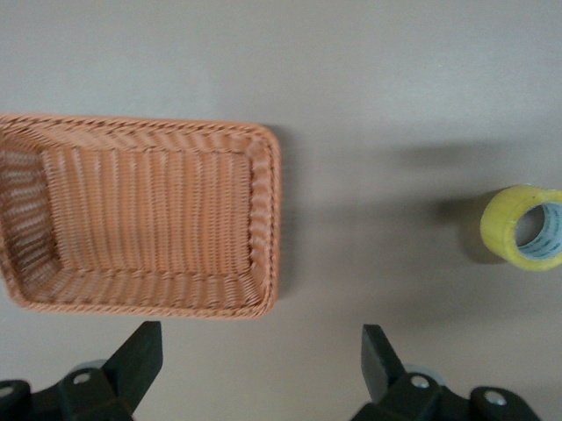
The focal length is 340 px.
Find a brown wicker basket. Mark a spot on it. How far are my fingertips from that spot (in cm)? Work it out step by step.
Where the fingertips would meet: at (262, 342), depth ≈ 16.4 cm
Brown wicker basket: at (132, 215), depth ≈ 46.4 cm
Ahead = object depth - fingertip depth = 46.4 - 16.4 = 30.0 cm
Right of the fingertips ≈ -19.7 cm
Down from the fingertips ≈ -6.1 cm
Total distance = √(ahead² + right² + down²) = √(30.0² + (-19.7)² + (-6.1)²) = 36.4 cm
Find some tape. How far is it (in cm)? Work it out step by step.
Position in the image: (539, 254)
Opposite edges: (521, 185), (521, 267)
Apparent size = 267 - 185 = 82 px
Real size ≈ 11.1 cm
Distance from the camera = focal length × real size / apparent size = 340 × 11.1 / 82 = 46.0 cm
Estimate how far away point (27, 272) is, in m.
0.442
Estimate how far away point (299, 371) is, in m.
0.537
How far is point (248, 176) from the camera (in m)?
0.453
